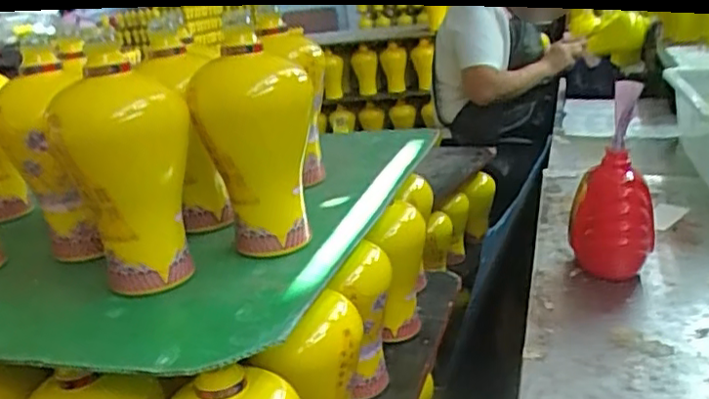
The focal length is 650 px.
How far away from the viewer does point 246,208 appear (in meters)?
0.555

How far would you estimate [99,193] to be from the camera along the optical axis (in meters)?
0.477

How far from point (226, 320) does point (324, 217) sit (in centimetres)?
20.4

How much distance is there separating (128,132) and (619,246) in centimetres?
54.5

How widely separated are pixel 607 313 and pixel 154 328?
48.9 centimetres

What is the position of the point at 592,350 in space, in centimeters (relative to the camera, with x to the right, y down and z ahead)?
(23.6, 15.0, 64.4)

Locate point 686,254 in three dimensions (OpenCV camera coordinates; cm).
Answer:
(41.7, 6.9, 81.8)

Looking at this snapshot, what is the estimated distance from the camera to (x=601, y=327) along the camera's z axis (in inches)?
26.88

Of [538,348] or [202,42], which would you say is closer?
[202,42]

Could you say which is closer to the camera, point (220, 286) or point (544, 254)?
point (220, 286)

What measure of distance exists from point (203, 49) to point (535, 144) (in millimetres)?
982

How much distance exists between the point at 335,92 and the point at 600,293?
37.17 inches

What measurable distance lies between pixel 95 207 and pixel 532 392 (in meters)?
0.408

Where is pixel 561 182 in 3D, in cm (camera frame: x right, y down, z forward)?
(33.1, -2.7, 104.1)

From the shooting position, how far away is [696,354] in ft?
2.045

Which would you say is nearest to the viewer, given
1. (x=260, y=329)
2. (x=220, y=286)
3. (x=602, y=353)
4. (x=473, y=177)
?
(x=260, y=329)

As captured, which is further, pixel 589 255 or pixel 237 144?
pixel 589 255

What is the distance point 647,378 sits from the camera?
1.933ft

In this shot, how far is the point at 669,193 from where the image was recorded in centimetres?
98.6

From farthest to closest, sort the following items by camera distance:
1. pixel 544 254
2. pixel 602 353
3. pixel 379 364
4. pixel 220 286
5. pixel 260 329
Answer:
pixel 544 254 → pixel 379 364 → pixel 602 353 → pixel 220 286 → pixel 260 329

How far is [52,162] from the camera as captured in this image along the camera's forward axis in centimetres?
54.7

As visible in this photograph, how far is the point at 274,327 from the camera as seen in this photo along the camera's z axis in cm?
44.7

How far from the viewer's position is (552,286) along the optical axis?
2.530 feet
